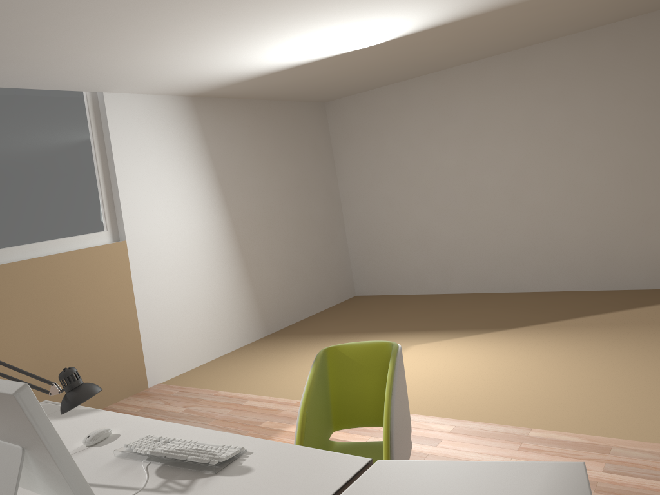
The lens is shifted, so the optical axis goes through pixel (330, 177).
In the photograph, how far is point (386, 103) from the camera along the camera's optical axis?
280 inches

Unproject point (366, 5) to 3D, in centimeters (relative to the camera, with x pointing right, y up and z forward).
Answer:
(24, 114, 376)

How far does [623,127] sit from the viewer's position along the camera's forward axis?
219 inches

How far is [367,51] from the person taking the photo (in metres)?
5.07

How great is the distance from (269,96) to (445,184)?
231 centimetres

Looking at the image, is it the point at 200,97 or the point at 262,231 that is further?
the point at 262,231

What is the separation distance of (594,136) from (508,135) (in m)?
0.87

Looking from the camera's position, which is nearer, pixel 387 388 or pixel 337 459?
pixel 337 459

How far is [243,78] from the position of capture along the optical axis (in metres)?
5.35

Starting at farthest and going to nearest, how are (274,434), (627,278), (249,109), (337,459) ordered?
1. (249,109)
2. (627,278)
3. (274,434)
4. (337,459)

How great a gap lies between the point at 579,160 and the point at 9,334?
5347 millimetres

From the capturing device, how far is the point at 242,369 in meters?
5.07

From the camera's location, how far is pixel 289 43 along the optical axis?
14.4 feet

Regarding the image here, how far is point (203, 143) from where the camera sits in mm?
5846

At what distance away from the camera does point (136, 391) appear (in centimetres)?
486

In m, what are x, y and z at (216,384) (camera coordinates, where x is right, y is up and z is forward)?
(-0.96, -1.74, 4.77)

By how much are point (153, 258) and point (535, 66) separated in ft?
14.2

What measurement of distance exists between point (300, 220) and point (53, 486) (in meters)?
5.48

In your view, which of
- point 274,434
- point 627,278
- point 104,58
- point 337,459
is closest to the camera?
point 337,459

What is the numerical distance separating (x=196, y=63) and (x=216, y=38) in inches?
25.2

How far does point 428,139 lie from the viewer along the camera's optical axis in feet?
22.3

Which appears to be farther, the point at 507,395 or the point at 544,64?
the point at 544,64

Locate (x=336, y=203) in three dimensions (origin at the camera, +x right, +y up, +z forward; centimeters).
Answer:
(8, -35, 754)
